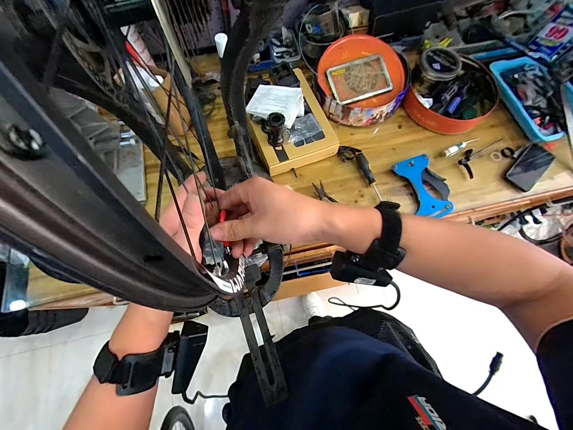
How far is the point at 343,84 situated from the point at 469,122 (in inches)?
16.47

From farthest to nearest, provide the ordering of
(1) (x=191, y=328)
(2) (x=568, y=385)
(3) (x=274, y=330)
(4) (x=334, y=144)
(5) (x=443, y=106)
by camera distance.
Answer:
(3) (x=274, y=330) → (5) (x=443, y=106) → (4) (x=334, y=144) → (1) (x=191, y=328) → (2) (x=568, y=385)

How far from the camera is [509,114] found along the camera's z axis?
818 mm

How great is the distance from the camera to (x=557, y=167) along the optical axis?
802 millimetres

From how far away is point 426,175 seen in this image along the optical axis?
74.1cm

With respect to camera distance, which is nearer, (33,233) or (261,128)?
(33,233)

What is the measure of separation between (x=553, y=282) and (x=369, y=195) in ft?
1.716

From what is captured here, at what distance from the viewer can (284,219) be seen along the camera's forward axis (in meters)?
0.245

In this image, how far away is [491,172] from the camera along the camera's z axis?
74.9cm

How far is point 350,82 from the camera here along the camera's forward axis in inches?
30.72

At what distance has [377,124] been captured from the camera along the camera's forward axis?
81.0 centimetres

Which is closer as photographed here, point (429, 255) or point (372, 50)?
point (429, 255)

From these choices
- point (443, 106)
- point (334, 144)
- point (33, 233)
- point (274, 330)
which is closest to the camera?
point (33, 233)

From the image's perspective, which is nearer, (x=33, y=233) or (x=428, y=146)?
(x=33, y=233)

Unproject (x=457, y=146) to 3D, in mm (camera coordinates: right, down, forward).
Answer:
(529, -211, 761)

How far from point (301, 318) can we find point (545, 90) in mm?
1359

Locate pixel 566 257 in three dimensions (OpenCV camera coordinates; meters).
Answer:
(1.788, 0.271, 1.569)

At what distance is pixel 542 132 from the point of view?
825 millimetres

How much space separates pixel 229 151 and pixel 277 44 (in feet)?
1.939

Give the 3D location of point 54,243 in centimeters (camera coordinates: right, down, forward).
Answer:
(-6.2, 0.8, 6.5)

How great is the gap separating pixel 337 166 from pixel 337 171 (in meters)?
0.015

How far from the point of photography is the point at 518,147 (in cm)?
77.0

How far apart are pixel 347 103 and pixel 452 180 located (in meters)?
0.417
